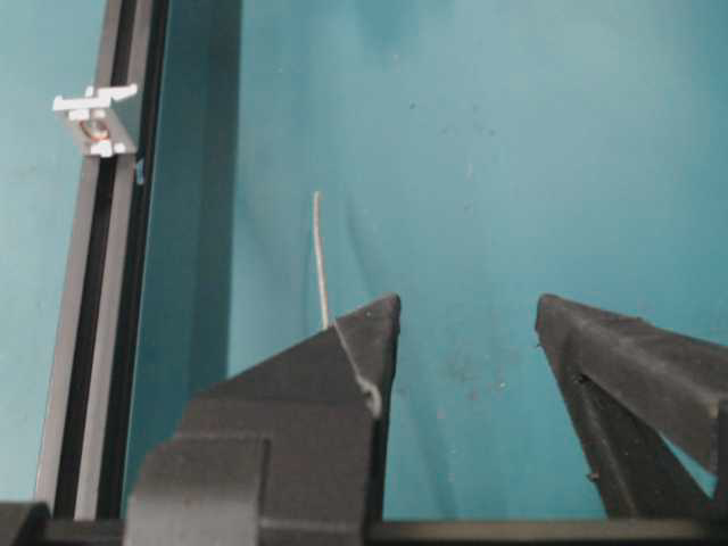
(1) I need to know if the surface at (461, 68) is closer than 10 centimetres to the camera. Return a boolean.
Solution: False
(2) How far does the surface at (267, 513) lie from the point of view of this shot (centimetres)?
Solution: Approximately 6.8 centimetres.
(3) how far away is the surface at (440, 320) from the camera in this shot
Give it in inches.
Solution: Approximately 10.7 inches.
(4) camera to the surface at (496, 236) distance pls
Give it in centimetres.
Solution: Approximately 28.5 centimetres.
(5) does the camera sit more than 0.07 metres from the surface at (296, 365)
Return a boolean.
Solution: True
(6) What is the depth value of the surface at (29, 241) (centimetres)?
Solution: Approximately 29.3 centimetres.
